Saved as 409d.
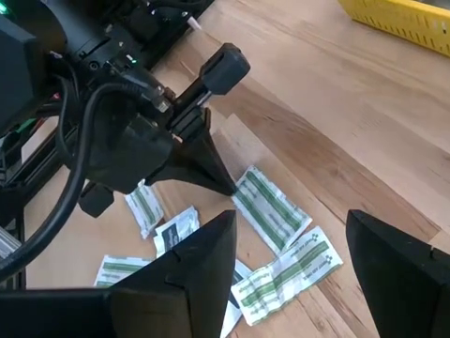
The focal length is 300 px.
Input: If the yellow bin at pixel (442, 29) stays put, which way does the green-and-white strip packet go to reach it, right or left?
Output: Right.
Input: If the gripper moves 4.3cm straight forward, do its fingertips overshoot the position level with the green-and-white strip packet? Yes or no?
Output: No.
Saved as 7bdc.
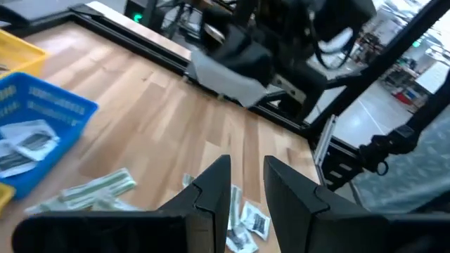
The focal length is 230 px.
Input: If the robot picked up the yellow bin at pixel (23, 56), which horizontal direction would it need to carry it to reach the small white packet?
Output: Right.
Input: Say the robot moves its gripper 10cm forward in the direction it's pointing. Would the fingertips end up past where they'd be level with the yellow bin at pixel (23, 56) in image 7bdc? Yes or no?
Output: No.
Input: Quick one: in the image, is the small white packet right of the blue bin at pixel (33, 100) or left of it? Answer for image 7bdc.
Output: Right.
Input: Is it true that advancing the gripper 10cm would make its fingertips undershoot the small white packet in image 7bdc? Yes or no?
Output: Yes.
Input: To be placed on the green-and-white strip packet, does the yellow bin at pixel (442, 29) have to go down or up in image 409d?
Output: Down.
